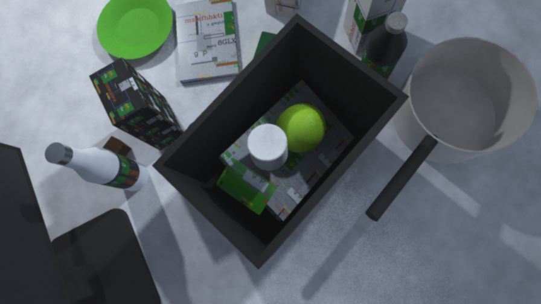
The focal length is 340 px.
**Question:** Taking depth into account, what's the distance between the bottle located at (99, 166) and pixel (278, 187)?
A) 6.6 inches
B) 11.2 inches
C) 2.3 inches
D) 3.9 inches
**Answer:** B)

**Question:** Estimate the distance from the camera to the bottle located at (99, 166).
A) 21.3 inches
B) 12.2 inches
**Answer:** A)

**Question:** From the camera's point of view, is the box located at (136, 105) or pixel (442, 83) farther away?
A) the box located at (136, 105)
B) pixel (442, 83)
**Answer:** B)

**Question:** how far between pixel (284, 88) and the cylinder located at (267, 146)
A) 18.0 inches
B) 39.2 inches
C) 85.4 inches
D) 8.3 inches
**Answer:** D)

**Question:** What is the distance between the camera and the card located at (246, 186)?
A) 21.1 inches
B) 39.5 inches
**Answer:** A)

